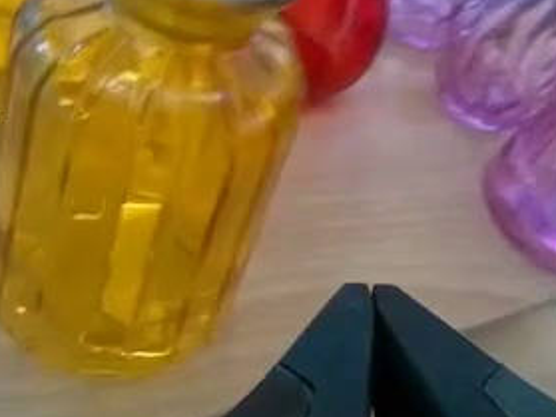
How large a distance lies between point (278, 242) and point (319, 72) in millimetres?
64

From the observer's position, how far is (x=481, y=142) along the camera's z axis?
0.886 feet

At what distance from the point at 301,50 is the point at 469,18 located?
0.246ft

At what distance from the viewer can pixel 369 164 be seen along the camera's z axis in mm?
241

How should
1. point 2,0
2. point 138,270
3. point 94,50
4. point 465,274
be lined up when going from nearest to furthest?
point 94,50
point 138,270
point 2,0
point 465,274

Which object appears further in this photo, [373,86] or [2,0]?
[373,86]

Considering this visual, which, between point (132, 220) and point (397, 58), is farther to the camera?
point (397, 58)

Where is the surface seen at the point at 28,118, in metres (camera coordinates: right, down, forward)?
(-0.045, -0.016, 0.118)

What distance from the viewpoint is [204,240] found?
0.450ft

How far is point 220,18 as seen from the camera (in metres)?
0.107

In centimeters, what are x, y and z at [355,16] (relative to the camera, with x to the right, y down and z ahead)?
(2.7, -6.5, 21.8)

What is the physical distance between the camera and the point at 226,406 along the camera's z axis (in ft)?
0.569

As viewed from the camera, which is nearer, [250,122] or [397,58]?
[250,122]

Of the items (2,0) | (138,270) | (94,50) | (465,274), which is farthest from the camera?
(465,274)

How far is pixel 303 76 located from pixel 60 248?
122 mm

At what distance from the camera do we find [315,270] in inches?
8.15

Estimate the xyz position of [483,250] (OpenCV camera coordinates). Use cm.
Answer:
(7.6, 1.5, 23.5)

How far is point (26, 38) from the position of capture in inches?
4.61

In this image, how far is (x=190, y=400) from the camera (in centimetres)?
17.1

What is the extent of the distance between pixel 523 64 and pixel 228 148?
16.4cm

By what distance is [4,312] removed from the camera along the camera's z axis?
15.9 cm

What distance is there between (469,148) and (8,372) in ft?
0.626
